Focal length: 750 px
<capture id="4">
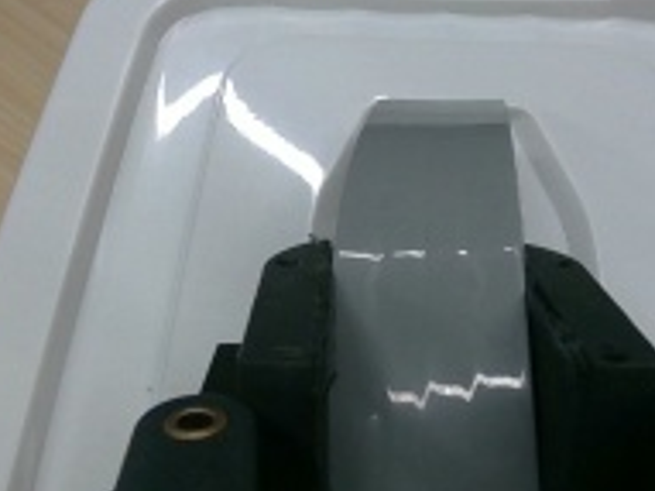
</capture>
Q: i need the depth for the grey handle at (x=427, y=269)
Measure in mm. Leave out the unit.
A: 97
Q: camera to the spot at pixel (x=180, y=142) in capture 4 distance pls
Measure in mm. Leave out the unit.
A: 193
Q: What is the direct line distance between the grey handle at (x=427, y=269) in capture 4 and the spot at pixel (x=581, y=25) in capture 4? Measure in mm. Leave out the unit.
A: 142
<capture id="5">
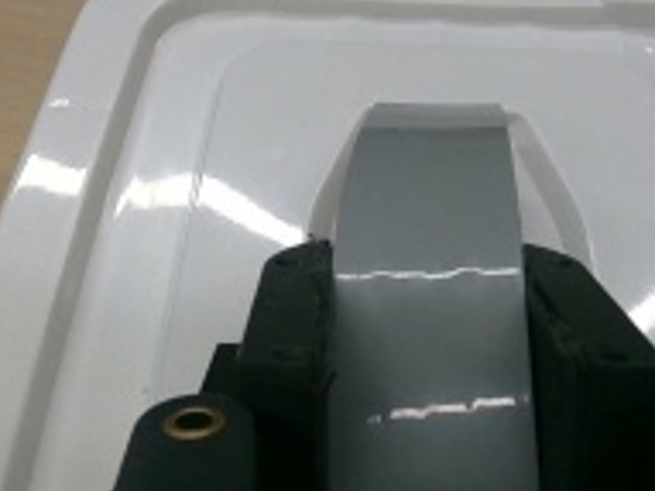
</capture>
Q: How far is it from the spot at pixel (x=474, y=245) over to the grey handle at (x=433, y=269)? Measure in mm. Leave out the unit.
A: 7
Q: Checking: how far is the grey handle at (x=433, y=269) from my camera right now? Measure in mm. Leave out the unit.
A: 94
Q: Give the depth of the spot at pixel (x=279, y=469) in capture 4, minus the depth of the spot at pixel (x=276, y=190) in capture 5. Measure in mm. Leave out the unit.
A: -101
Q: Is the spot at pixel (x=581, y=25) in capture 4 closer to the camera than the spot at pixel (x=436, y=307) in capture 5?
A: No
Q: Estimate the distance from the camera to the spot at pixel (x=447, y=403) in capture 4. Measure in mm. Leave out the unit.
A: 90
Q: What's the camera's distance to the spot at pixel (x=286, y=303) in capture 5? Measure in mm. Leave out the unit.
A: 88
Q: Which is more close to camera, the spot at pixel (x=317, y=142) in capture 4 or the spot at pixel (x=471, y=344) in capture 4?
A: spot at pixel (x=471, y=344) in capture 4
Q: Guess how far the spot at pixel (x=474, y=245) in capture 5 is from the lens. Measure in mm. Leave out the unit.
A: 96
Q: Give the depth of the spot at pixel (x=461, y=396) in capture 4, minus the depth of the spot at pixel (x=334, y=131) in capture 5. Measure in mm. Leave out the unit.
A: -97
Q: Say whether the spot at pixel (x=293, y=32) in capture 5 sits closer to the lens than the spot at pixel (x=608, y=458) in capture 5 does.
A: No
